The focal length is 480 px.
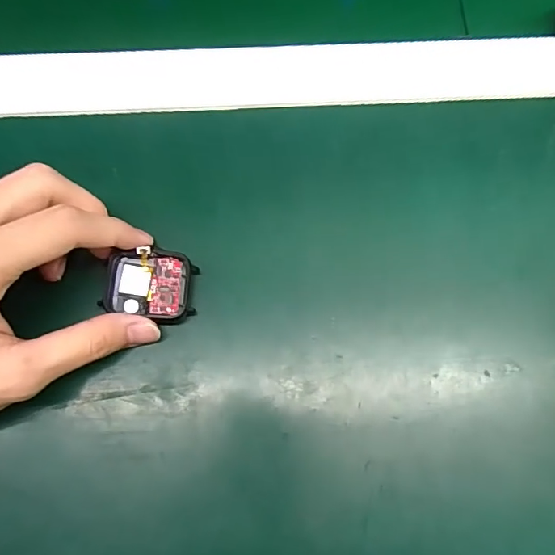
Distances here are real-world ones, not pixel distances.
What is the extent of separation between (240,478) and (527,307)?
180 millimetres

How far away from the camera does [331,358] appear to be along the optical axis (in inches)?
9.90

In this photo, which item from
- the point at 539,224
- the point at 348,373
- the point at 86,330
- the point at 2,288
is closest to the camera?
the point at 2,288

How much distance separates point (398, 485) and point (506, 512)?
2.21 inches

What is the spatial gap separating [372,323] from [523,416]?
0.092 meters

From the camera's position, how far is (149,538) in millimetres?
225

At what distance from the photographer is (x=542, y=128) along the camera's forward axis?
295mm

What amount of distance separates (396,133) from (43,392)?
24.2 cm

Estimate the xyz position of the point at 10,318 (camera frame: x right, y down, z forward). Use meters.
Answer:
(-0.120, 0.019, 0.210)

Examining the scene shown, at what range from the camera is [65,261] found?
25.2 centimetres

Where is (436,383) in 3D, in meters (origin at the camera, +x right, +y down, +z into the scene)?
(0.084, 0.057, 0.250)

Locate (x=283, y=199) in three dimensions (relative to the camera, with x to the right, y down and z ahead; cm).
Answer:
(0.3, -4.5, 28.7)

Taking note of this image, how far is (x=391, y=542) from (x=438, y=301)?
12.9 cm

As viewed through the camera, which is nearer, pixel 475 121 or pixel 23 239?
pixel 23 239

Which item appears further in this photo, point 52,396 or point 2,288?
point 52,396

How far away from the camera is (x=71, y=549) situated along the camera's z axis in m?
0.221

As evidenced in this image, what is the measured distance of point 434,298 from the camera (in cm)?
26.8

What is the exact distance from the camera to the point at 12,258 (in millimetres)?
195

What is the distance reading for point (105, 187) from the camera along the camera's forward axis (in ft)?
0.899

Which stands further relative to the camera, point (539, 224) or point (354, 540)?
point (539, 224)

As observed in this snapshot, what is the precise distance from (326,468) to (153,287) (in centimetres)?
12.9

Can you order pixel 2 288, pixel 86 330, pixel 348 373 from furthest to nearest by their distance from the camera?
pixel 348 373, pixel 86 330, pixel 2 288

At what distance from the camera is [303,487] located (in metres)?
0.231
